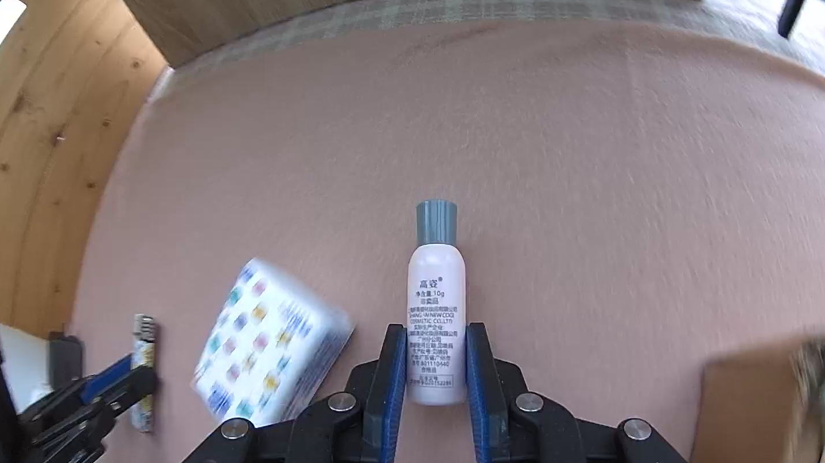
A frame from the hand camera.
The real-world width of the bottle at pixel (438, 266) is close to 19 mm.
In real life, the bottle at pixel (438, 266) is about 70 mm long.
